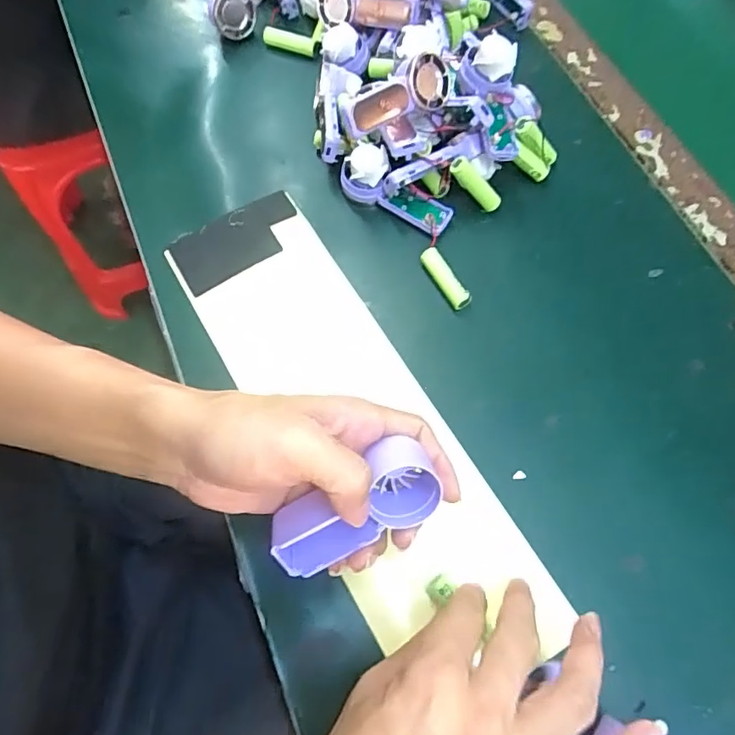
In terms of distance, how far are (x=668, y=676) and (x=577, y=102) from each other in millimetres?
437

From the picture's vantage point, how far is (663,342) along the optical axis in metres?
0.38

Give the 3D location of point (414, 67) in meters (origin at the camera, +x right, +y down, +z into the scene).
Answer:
(0.034, -0.216, 0.388)

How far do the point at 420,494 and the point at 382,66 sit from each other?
0.35 metres

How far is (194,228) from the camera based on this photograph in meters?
0.43

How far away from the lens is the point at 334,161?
0.44 metres

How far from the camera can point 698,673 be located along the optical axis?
12.18 inches

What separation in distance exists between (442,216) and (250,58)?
0.888ft

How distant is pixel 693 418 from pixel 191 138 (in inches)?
18.48

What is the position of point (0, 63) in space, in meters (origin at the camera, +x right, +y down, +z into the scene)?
(-0.491, -0.406, 0.722)

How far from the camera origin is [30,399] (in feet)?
0.94

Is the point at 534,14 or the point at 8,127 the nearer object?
the point at 534,14

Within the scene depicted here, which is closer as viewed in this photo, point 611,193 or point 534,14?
point 611,193

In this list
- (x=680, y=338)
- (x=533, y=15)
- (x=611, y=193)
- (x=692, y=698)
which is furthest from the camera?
(x=533, y=15)

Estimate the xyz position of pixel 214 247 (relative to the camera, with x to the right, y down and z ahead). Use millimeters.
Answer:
(-120, -94, 423)

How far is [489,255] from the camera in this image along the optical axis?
0.42 meters

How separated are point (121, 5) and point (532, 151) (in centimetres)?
45.2

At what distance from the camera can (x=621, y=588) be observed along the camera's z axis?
328 mm

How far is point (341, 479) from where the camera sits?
23.8 centimetres

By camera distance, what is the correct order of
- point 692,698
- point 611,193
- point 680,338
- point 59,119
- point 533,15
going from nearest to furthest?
1. point 692,698
2. point 680,338
3. point 611,193
4. point 533,15
5. point 59,119

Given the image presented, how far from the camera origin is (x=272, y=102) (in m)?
0.49

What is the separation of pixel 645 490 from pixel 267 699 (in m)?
0.33

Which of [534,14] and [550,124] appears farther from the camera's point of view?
[534,14]
